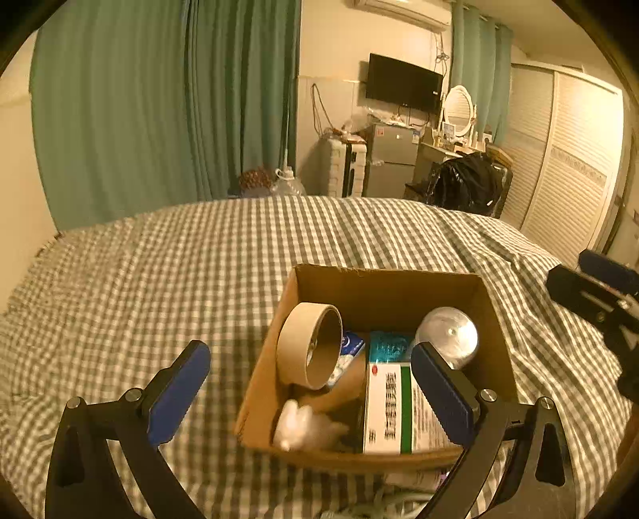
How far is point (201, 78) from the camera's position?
4.603 feet

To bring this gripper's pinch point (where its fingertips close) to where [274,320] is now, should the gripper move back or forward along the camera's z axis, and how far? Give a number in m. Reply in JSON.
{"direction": "forward", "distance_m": 0.077}

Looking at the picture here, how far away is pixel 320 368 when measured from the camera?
243mm

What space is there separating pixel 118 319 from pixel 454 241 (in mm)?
641

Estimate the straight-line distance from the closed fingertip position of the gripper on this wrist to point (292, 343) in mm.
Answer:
76

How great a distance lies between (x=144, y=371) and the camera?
25.0 centimetres

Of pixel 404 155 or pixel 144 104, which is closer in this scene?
pixel 144 104

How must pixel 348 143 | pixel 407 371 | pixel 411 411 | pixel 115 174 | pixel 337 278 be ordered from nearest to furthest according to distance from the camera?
pixel 411 411
pixel 407 371
pixel 337 278
pixel 115 174
pixel 348 143

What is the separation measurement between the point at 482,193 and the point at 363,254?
1.096 meters

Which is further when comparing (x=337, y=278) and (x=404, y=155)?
(x=404, y=155)

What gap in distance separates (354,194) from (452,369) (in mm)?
1833

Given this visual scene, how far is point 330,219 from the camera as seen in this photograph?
489 mm

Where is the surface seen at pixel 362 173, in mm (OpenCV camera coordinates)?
(389, -731, 1684)

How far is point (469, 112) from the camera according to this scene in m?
1.615

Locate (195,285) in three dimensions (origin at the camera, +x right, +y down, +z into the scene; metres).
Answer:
(-0.183, 0.019, 0.365)

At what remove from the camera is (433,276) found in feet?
0.789

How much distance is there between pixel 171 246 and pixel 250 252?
164 mm

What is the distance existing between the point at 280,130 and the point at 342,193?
81.4 cm

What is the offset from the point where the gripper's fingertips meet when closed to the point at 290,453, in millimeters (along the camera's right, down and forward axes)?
(-12, 81, -4)

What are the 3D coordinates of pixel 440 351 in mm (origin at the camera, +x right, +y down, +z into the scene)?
(113, 68, 185)

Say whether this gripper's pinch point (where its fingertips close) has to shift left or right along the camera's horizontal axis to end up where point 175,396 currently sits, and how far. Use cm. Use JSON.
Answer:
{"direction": "left", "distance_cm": 4.9}

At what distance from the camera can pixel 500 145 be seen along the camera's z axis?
1.783m

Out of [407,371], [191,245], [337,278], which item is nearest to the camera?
[407,371]

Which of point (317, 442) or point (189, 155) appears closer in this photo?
point (317, 442)

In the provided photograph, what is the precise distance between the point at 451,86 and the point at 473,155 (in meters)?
1.218

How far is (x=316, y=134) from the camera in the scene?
6.051 ft

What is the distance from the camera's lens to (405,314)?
10.93 inches
